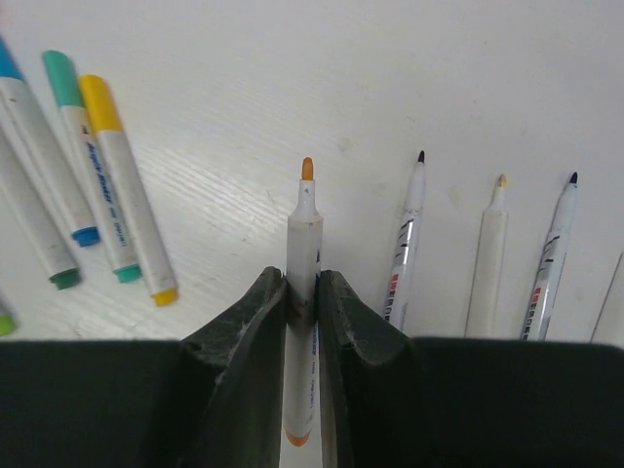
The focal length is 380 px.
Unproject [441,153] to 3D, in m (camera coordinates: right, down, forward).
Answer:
(0.072, -0.042, 0.209)

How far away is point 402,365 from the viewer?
0.117 feet

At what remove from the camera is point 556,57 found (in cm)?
21.7

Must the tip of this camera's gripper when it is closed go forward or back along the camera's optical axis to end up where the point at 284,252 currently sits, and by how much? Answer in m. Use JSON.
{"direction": "forward", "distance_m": 0.052}

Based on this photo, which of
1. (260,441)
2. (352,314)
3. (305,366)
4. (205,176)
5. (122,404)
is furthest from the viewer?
(205,176)

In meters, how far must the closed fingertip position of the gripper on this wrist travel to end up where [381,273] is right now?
0.068

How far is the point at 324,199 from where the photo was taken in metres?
0.204

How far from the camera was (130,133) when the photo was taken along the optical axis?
0.655ft

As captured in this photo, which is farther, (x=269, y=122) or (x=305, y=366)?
(x=269, y=122)

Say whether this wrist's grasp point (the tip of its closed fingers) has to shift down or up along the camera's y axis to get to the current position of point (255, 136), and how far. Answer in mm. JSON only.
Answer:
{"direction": "up", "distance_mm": 69}

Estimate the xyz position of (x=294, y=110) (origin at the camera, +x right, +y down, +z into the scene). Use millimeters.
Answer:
(-8, -65, 206)

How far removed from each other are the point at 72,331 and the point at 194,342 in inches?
6.07

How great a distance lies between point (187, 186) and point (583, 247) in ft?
0.715

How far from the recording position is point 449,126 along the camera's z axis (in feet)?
0.691

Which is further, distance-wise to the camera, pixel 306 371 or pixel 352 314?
pixel 306 371

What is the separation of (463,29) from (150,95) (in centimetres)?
17.7

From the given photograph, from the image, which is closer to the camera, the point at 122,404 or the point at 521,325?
the point at 122,404

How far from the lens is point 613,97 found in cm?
21.8

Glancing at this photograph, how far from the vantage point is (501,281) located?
205 millimetres

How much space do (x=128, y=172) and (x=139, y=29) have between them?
0.079 meters

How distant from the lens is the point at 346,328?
0.086 meters

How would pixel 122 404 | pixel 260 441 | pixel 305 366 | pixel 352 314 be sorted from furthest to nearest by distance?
pixel 305 366 > pixel 352 314 > pixel 260 441 > pixel 122 404

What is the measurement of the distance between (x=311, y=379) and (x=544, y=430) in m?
0.127

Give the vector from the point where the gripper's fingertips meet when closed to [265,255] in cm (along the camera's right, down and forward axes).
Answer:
(-2.0, -0.6, 5.1)

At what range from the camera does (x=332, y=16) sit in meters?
0.210

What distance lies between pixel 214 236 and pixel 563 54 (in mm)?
222

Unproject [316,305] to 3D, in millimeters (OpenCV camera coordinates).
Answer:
(3, 27, 140)
